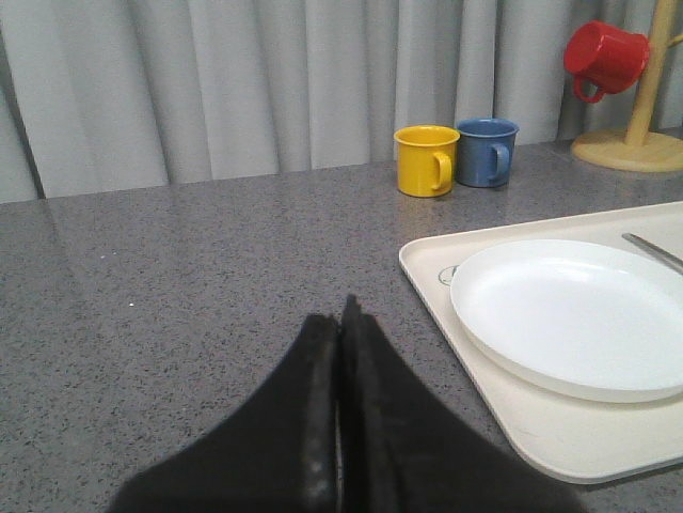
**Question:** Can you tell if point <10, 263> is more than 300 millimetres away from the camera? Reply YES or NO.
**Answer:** YES.

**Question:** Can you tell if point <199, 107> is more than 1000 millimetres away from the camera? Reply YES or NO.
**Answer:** NO.

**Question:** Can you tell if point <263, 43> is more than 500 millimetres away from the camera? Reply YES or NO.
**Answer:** YES.

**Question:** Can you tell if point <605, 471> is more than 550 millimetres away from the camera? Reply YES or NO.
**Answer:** NO.

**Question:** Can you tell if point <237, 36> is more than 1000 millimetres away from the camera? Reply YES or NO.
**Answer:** NO.

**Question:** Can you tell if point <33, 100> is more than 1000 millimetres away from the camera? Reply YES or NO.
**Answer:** NO.

